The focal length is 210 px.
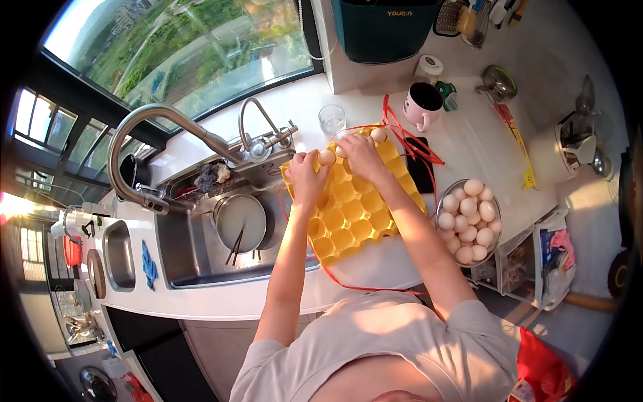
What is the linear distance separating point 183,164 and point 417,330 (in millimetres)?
924

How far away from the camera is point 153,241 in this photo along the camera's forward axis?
58.4 cm

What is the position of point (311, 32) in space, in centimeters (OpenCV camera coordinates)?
(-2.7, -44.6, 41.2)

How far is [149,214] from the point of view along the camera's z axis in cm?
60.7

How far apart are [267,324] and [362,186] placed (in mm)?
391

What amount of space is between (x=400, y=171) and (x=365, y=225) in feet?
0.53

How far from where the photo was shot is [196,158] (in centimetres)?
73.4

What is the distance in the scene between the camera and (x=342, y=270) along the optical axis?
1.641 feet

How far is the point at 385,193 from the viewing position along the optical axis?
39.2 centimetres

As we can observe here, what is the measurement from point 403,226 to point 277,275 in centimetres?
26.5

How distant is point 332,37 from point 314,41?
0.396ft

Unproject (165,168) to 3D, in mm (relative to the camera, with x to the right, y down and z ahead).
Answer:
(-635, -129, 648)

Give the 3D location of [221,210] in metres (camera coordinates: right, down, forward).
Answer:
(-0.391, 0.042, 0.733)

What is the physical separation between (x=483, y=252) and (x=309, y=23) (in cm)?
72.4

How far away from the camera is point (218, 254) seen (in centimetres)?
78.4

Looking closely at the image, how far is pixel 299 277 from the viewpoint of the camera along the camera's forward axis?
1.316ft

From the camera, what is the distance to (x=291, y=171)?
468mm

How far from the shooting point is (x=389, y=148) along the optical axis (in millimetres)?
501
